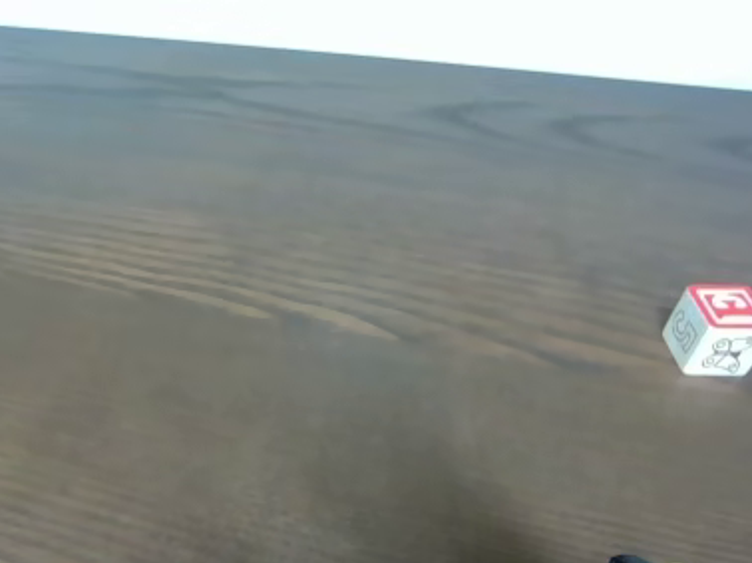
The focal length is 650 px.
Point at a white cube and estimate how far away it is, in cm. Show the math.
Location: (721, 327)
Endpoints: (720, 285), (720, 375)
Apparent span = 375 - 285 = 90 px
True span: about 4.2 cm
Distance from the camera = focal length * true span / apparent span = 650 * 4.2 / 90 = 30.3 cm
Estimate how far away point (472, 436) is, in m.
0.279
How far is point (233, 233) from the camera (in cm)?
38.2
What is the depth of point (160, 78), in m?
0.536
